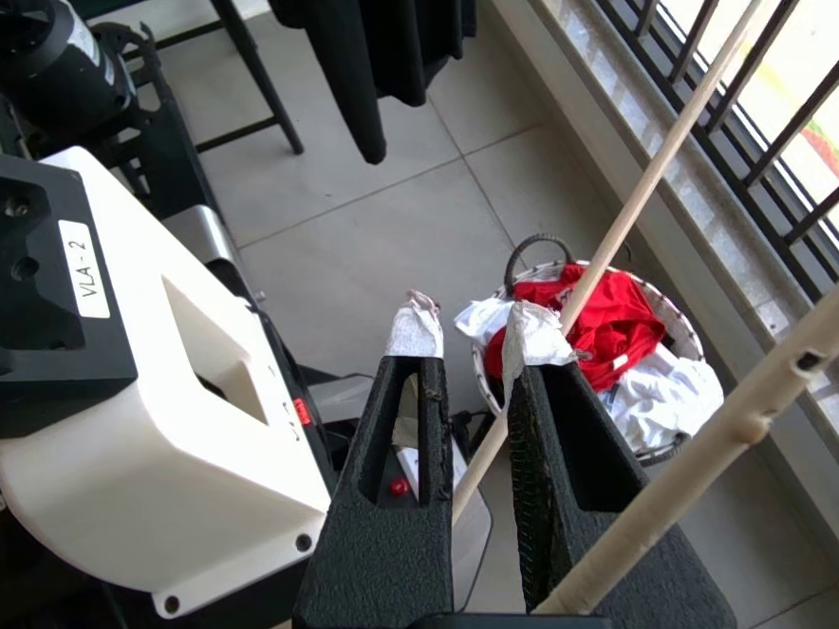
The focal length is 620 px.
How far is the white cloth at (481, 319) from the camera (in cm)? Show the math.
Actual size ≈ 8.4 cm
Opposite edges: (467, 336), (499, 300)
Size in pixels = √((499 - 467)² + (336 - 300)²) = 48 px
Distance from the camera = focal length · actual size / size in pixels = 620 · 8.4 / 48 = 108.5 cm
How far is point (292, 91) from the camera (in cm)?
164.3
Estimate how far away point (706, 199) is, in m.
1.14
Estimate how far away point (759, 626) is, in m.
1.15
